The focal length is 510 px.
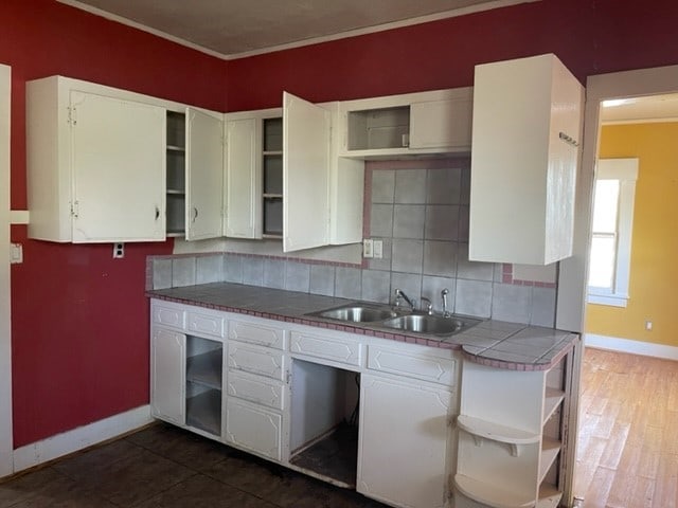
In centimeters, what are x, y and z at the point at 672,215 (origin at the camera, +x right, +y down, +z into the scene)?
(350, -41, 536)

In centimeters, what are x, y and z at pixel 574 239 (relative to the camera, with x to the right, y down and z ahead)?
(115, -7, 249)

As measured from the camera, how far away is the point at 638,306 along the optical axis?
5.56 metres

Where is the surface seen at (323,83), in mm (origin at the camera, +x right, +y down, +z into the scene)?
(-100, -1110, 3303)

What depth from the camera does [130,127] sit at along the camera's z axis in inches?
111

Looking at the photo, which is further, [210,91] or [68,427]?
[210,91]

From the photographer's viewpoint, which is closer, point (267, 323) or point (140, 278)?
point (267, 323)

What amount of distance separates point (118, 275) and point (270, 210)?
1.05 metres

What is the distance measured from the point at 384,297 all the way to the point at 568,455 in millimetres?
1267

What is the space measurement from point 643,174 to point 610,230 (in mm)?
690

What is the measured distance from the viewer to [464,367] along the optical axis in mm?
2162

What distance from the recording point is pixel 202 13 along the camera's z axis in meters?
2.91

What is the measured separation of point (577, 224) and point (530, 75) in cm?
82

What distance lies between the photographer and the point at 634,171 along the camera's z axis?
18.1ft

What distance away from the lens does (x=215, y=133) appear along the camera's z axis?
3297 mm

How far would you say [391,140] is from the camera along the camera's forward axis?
9.93 feet

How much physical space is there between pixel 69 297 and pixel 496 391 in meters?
2.34

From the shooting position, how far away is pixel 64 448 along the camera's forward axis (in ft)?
9.56

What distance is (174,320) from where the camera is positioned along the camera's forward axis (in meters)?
3.19

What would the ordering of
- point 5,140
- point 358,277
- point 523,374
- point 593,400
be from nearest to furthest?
point 523,374 < point 5,140 < point 358,277 < point 593,400

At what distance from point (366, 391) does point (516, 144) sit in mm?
1317

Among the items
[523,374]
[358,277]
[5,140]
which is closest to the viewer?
[523,374]
